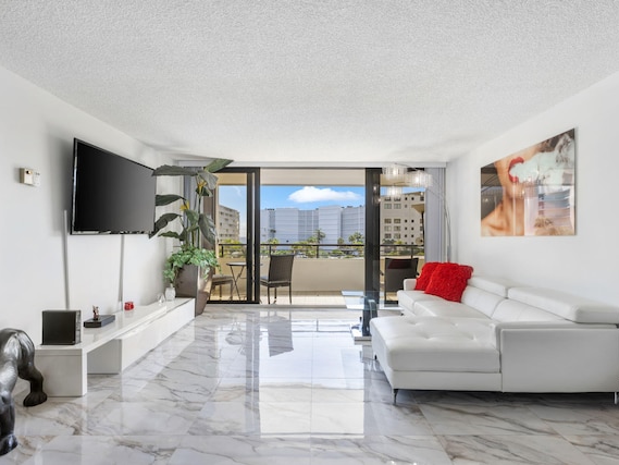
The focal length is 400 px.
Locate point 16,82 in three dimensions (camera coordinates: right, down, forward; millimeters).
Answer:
(-2106, -1080, 2911)

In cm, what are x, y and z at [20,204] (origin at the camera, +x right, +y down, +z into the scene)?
(-211, -21, 294)

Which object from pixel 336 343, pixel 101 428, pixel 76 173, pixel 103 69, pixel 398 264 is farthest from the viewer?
pixel 398 264

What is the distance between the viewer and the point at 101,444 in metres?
2.16

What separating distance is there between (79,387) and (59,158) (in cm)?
188

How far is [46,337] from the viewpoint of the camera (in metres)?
2.85

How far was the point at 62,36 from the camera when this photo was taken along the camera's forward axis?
7.58 feet

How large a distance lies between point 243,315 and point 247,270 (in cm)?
88

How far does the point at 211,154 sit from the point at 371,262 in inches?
113

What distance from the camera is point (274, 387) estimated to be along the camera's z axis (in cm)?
298

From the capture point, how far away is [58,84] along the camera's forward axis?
308 centimetres

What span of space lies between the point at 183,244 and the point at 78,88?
9.45ft

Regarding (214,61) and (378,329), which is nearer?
(214,61)

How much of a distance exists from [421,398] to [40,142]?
3.45 meters

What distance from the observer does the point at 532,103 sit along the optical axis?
3457 millimetres

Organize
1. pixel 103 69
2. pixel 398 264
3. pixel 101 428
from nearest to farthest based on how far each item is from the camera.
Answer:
1. pixel 101 428
2. pixel 103 69
3. pixel 398 264

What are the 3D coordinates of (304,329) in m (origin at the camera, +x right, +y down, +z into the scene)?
(-0.06, 1.15, 4.80)

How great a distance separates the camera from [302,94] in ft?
10.6

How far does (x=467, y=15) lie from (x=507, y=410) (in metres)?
2.36

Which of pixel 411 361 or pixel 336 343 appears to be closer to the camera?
pixel 411 361

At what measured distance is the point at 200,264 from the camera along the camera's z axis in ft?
17.6

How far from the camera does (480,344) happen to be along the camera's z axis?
2716 mm
